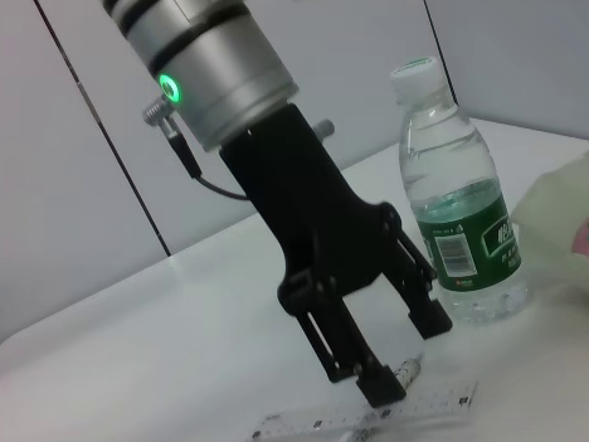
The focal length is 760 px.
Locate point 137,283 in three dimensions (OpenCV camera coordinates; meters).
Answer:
(-0.171, 0.069, 0.844)

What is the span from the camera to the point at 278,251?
2.534ft

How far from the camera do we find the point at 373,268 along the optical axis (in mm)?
388

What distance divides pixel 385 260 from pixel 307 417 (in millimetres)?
152

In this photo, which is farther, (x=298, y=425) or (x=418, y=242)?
(x=418, y=242)

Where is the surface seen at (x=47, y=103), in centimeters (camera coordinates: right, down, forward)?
(-25.5, -12.1, 81.1)

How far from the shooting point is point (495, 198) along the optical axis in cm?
48.3

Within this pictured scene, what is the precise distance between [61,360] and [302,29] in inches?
17.43

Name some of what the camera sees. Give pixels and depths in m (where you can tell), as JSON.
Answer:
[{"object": "ruler", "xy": [363, 413]}, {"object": "bottle", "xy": [457, 213], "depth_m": 0.479}]

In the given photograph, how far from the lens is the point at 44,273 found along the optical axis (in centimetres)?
85.0

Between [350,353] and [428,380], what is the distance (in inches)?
4.83

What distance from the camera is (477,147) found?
478mm

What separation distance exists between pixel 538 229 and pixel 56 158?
0.528 meters

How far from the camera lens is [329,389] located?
1.687ft

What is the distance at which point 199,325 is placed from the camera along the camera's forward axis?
2.252 feet

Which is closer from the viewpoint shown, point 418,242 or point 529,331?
point 529,331

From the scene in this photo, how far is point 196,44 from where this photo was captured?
1.167 feet

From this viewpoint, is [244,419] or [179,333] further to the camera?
[179,333]
